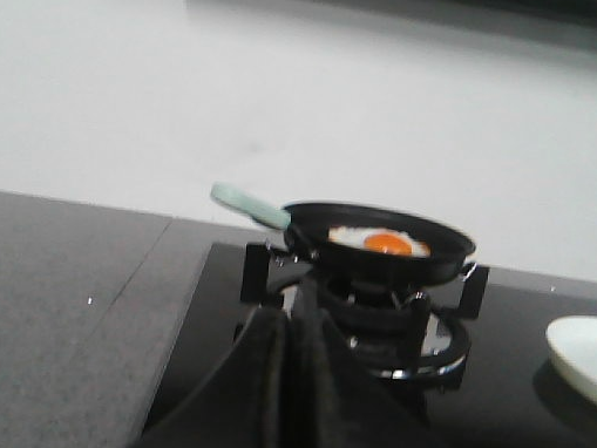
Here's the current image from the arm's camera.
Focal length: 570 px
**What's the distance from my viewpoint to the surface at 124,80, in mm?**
Estimated at 698 mm.

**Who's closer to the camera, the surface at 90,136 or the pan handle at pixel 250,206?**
Should be the pan handle at pixel 250,206.

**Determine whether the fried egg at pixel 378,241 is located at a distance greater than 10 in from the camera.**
Yes

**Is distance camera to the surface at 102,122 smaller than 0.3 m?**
No

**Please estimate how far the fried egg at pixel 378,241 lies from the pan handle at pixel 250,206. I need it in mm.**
approx 138 mm

